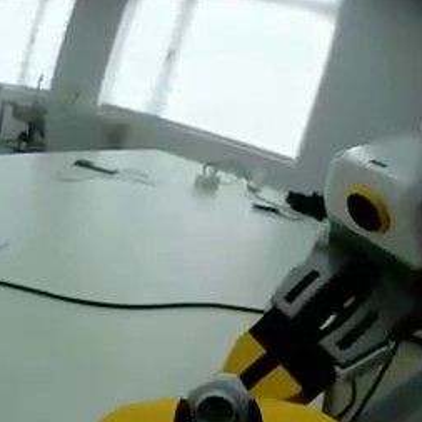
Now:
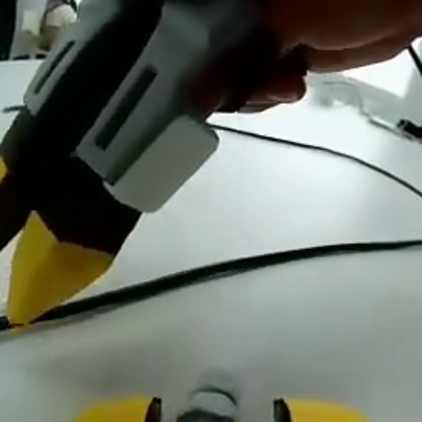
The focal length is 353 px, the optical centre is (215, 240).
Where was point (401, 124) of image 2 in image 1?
[290, 198]
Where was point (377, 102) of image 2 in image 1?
[267, 171]
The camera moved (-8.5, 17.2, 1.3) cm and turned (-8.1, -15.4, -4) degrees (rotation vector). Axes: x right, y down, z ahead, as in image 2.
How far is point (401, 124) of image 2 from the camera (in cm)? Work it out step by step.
Match in image 1: (290, 198)
Lens distortion: too large to triangulate
Depth ≈ 150.6 cm
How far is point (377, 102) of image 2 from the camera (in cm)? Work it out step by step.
Match in image 1: (267, 171)
Lens distortion: too large to triangulate
Depth ≈ 217.2 cm
